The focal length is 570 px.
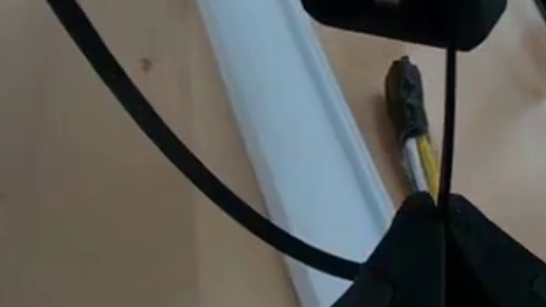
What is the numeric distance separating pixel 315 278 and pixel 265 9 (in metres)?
0.125

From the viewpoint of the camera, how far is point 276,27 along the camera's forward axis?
0.252 meters

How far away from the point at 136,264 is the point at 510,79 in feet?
1.022

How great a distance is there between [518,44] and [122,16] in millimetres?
345

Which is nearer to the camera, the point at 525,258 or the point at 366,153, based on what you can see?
the point at 525,258

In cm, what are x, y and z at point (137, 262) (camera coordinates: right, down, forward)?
(-3.4, 2.8, 16.0)

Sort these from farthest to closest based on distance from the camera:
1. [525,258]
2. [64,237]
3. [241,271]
[241,271], [64,237], [525,258]

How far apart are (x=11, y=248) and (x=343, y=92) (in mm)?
149

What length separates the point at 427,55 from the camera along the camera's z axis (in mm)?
322

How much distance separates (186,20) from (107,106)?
57 mm

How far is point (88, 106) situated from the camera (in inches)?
7.03

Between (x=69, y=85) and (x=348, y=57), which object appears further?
(x=348, y=57)

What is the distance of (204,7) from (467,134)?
0.514 ft

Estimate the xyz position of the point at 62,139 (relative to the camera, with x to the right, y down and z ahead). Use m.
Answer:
(-0.055, -0.004, 0.168)

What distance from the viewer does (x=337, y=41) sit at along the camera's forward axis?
0.900 feet

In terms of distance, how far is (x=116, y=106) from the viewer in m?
0.184

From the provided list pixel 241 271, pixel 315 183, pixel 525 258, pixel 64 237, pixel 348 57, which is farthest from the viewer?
pixel 348 57

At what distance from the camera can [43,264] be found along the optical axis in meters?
0.148

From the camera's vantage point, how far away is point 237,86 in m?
0.218

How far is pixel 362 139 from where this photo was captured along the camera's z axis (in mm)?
237

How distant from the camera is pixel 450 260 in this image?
0.270 ft

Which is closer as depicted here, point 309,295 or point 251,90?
point 309,295

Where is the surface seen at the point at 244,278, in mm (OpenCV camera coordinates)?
(-7, 36, 174)
